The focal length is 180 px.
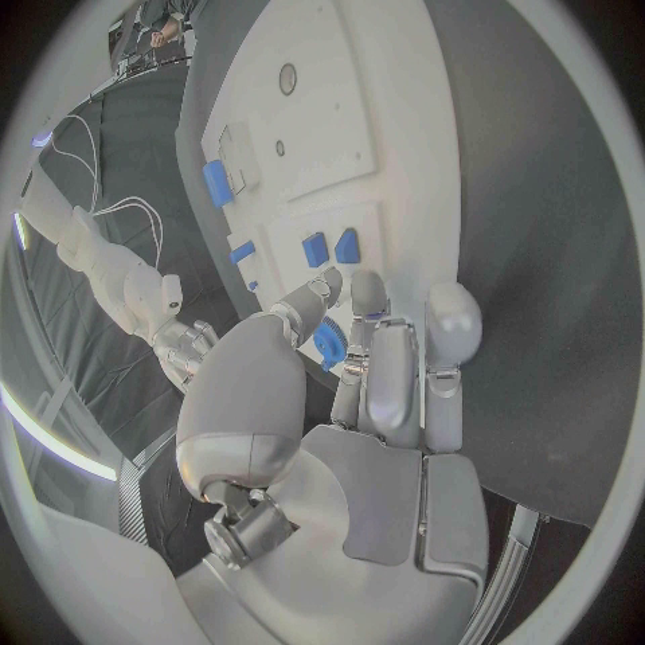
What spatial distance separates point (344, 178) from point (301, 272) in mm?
113

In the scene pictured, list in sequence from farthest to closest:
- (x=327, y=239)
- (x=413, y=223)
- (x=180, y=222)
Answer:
1. (x=180, y=222)
2. (x=327, y=239)
3. (x=413, y=223)

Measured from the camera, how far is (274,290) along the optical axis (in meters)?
0.289

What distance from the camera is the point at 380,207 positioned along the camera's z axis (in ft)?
0.378

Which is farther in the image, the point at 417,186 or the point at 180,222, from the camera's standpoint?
the point at 180,222

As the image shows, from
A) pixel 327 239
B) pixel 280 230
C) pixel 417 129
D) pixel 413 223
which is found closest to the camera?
pixel 417 129

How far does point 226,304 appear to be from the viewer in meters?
1.202

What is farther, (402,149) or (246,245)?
(246,245)

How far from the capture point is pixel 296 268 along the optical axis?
0.221 m

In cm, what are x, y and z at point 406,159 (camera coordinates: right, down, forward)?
(4.8, -8.0, 8.8)

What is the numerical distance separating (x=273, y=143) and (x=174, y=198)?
1373 mm

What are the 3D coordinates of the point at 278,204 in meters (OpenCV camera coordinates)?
(-0.054, -0.109, 0.190)

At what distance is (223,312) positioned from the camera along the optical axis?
1.217 metres

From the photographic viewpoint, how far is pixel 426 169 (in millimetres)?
83

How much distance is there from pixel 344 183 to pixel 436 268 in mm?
84

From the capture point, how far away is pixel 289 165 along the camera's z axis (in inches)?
5.82

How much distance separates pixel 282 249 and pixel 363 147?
150 mm

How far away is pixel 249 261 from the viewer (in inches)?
11.99

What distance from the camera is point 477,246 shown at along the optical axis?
84 millimetres

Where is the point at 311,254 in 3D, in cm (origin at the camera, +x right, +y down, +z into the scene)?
(-1.4, -5.0, 16.0)

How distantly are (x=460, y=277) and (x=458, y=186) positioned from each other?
0.152 ft

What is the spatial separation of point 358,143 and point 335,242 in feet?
0.232

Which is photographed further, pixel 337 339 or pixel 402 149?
pixel 337 339
